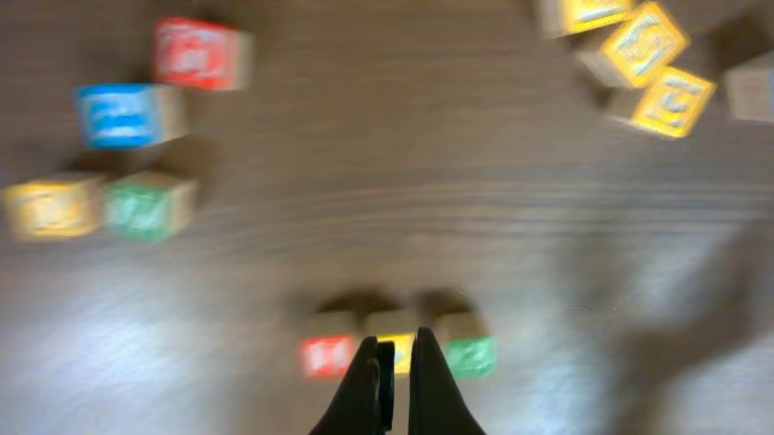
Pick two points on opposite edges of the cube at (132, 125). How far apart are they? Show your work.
True size: about 3.2 cm
Edge pixels: (132, 85), (132, 148)
Apparent size = 148 - 85 = 63 px
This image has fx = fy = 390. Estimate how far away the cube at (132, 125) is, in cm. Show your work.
Depth = focal length * true size / apparent size = 390 * 3.2 / 63 = 19.8 cm
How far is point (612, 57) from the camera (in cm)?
19.7
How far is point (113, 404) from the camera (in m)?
0.31
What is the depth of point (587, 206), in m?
0.26
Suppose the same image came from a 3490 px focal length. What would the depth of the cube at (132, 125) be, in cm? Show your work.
Depth = focal length * true size / apparent size = 3490 * 3.2 / 63 = 177.3 cm
